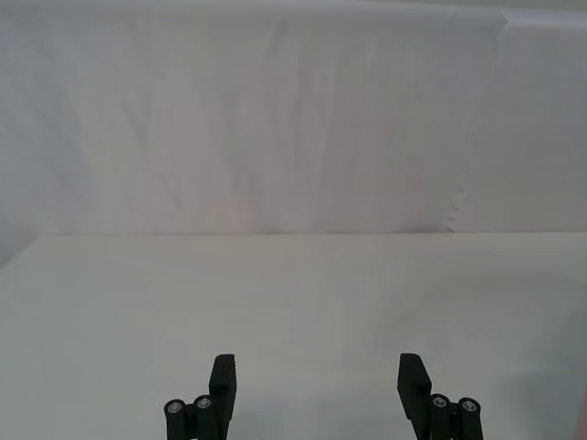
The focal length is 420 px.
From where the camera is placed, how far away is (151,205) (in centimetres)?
57.2

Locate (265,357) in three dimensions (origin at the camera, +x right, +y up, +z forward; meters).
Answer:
(-0.025, -0.123, 0.374)

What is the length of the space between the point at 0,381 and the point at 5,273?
0.188 metres

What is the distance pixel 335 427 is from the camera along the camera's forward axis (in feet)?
1.004

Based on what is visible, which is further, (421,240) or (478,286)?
(421,240)

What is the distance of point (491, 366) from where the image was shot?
1.215 ft

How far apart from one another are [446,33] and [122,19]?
376 millimetres

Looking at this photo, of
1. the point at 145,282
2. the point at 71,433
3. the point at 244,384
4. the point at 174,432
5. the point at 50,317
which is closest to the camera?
the point at 174,432

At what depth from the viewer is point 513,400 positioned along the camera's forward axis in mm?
335

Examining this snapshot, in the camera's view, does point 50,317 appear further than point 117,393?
Yes

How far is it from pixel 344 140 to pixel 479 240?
0.820ft

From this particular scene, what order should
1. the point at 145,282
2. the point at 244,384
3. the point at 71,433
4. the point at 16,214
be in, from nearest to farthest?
1. the point at 71,433
2. the point at 244,384
3. the point at 145,282
4. the point at 16,214

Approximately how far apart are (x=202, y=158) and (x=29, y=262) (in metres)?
0.248

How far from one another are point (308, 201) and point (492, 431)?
1.183ft

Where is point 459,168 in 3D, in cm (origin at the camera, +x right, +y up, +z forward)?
(23.3, 7.2, 58.5)

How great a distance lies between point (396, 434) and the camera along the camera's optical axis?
0.989ft

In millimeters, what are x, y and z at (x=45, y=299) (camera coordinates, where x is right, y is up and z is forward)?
(-264, -85, 443)

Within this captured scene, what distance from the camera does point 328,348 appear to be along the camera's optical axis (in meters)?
0.387

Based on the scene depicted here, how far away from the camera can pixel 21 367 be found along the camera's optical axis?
13.86 inches

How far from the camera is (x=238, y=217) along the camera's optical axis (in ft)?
1.942

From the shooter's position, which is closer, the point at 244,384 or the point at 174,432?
the point at 174,432

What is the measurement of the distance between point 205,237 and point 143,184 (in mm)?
111

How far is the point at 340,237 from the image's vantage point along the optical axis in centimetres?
60.3
